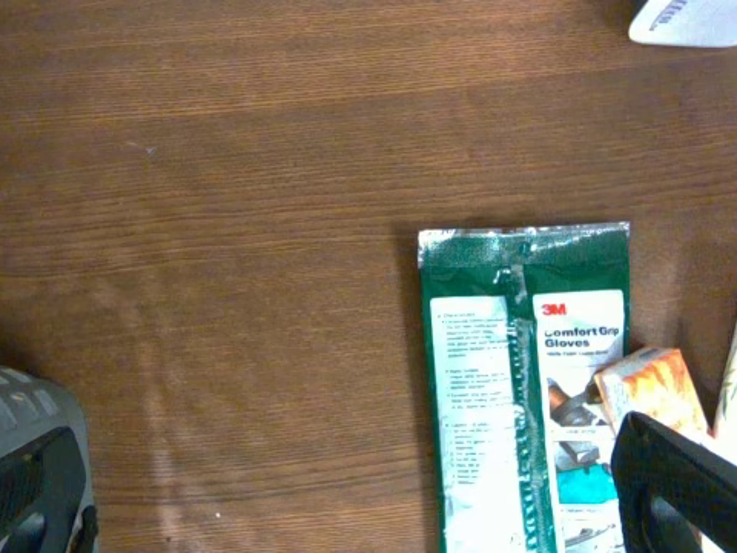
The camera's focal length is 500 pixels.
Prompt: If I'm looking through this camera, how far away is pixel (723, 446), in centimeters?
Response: About 32.0 centimeters from the camera.

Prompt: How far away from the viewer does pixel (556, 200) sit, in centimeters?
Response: About 35.8 centimeters.

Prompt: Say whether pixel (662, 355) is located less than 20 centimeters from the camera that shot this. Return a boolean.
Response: False

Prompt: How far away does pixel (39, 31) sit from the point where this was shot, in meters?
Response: The depth is 0.350 meters.

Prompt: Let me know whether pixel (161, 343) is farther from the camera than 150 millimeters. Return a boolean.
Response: True

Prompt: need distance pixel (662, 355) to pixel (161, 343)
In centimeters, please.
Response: Just about 32.9 centimeters.

